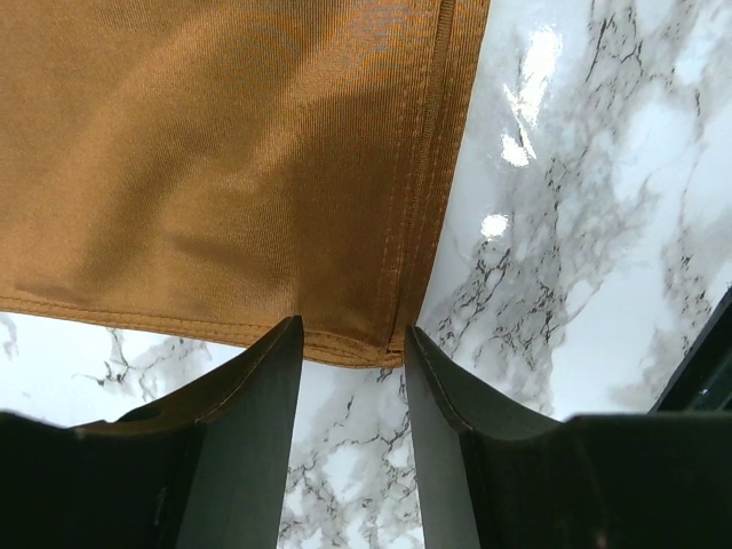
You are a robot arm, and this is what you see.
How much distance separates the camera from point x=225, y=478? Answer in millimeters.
73 mm.

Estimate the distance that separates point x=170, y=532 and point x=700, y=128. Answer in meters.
0.147 m.

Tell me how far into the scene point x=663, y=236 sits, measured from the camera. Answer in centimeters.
13.2 cm.

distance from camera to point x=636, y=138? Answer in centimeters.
11.9 cm.

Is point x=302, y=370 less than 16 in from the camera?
Yes.

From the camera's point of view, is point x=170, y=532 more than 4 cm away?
Yes.

